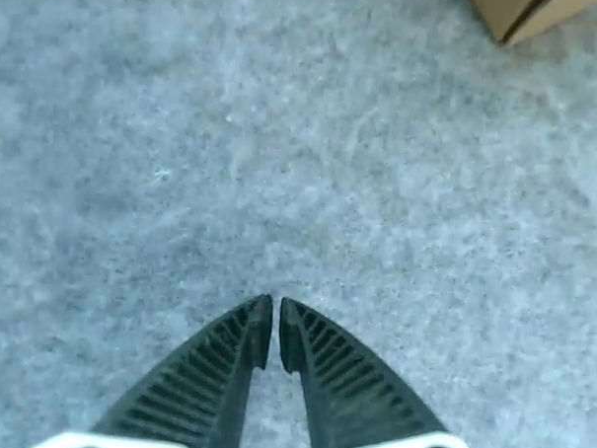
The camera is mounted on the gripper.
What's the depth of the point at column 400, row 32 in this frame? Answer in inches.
~5.8 inches.
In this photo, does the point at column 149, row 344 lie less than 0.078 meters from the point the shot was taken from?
No.
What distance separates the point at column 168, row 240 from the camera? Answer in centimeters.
~14.0 centimeters.
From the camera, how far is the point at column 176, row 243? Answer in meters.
~0.140 meters.
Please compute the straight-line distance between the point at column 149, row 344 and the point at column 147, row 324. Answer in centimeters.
~0.6 centimeters.
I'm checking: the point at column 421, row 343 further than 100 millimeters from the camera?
Yes.
